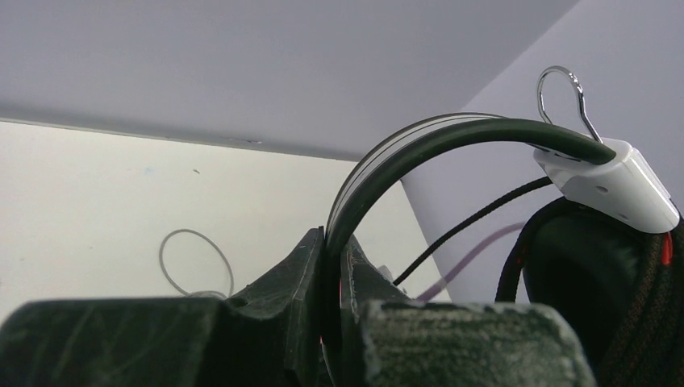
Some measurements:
distant one of the spot at pixel (x=158, y=61), the spot at pixel (x=375, y=103): spot at pixel (x=375, y=103)
the spot at pixel (x=397, y=22) / the spot at pixel (x=448, y=292) distance (mm): 666
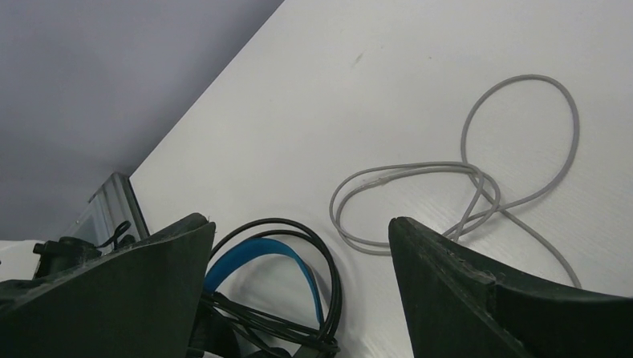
distant one of the spot at pixel (x=369, y=303), the spot at pixel (x=229, y=295): spot at pixel (x=229, y=295)
the spot at pixel (x=369, y=303) / the spot at pixel (x=244, y=342) distance (mm): 155
